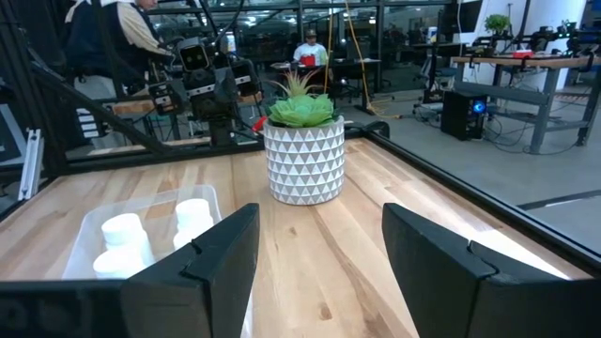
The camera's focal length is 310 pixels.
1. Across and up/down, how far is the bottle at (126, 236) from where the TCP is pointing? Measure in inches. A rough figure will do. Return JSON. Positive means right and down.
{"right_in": -7, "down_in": 4}
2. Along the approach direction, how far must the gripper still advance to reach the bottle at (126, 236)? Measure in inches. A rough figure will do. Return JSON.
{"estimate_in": 6}
